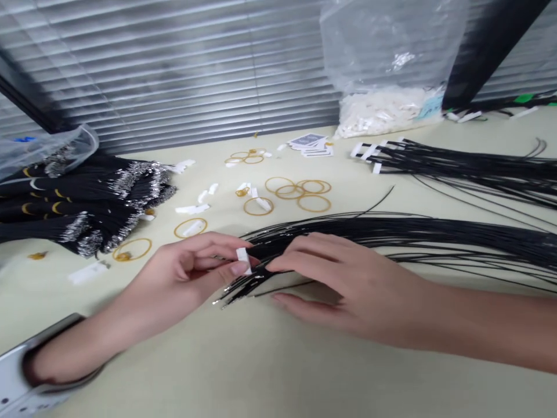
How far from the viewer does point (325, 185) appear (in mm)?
297

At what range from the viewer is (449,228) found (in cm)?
22.3

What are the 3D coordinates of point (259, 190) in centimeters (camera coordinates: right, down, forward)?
(-3.1, -3.9, 29.0)

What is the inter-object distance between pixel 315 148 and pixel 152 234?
14.57 inches

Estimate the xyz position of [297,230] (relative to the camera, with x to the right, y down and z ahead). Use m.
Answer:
(0.021, 0.034, 0.222)

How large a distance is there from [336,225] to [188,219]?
194 mm

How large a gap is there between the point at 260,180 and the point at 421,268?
0.242 m

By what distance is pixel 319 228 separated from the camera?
0.223m

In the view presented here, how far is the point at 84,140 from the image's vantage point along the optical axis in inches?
10.95

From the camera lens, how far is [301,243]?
0.492 feet

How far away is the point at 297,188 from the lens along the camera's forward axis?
29.3 centimetres

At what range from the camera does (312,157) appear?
37.4 cm

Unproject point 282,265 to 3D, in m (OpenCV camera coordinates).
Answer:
(0.002, 0.057, 0.139)

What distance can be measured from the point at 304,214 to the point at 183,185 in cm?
22.9

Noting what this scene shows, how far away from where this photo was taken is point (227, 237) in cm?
15.5

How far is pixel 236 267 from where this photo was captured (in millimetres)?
152
